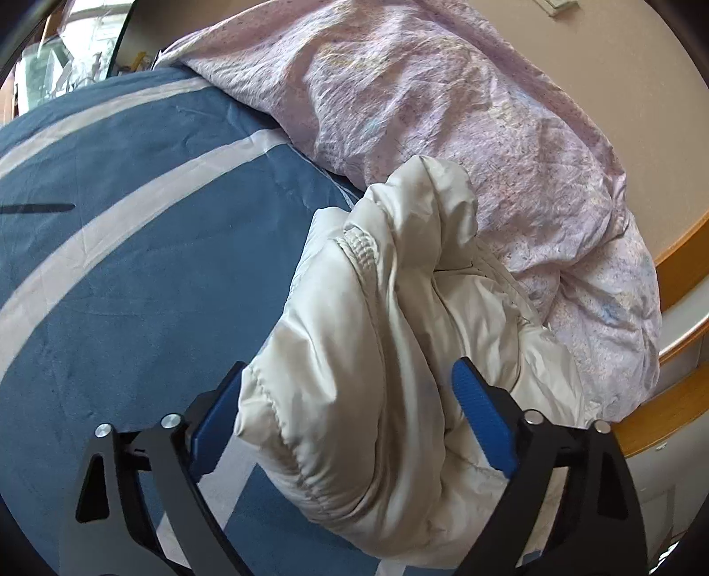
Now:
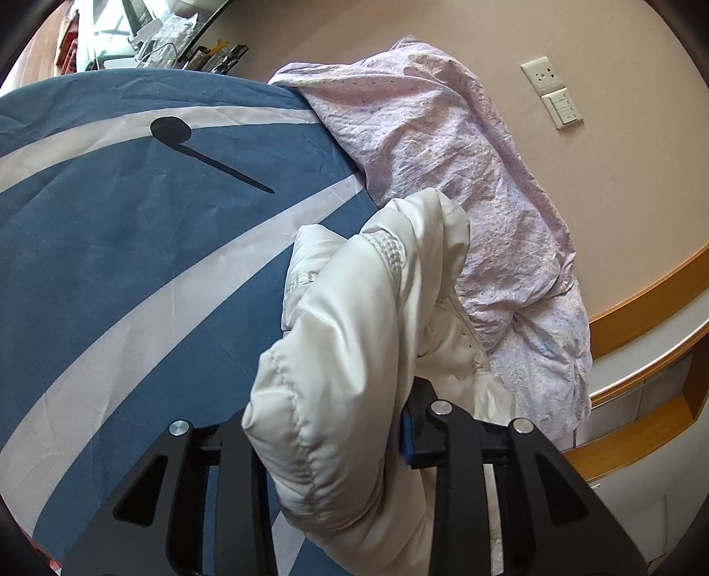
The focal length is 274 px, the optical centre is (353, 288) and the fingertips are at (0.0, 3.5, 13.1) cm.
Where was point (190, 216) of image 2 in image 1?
out of view
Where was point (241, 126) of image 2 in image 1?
[61, 140]
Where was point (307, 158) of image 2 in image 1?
[164, 132]
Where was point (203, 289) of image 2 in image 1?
out of view
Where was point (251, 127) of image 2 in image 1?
[77, 132]
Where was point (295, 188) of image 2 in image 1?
[118, 182]
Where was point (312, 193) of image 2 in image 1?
[153, 178]
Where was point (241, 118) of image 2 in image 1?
[65, 130]
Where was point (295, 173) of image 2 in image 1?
[126, 162]
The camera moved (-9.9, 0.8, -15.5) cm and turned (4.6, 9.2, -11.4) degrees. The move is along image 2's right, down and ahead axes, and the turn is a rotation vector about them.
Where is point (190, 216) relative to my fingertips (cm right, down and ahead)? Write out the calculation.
In image 1: out of view, so can't triangulate
Depth by eye ≈ 14.5 cm
Right of the camera ≈ -10.2 cm
Down from the camera ≈ -4.4 cm
Offset = (right, down, depth) - fingertips = (-10.2, -4.4, 14.5) - (0.0, 3.5, 13.1) = (-10.2, -7.9, 1.4) cm
If I closed now, would that point be between the fingertips? no
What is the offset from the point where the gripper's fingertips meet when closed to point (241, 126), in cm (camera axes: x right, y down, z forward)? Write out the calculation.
In image 1: (61, 140)
Lens distortion: too large to triangulate
Depth by eye ≈ 21.6 cm
Right of the camera ≈ -10.9 cm
Down from the camera ≈ -15.7 cm
Offset = (right, down, depth) - fingertips = (-10.9, -15.7, 21.6) - (0.0, 3.5, 13.1) = (-10.9, -19.2, 8.5) cm
If I closed now, would that point be between the fingertips? no
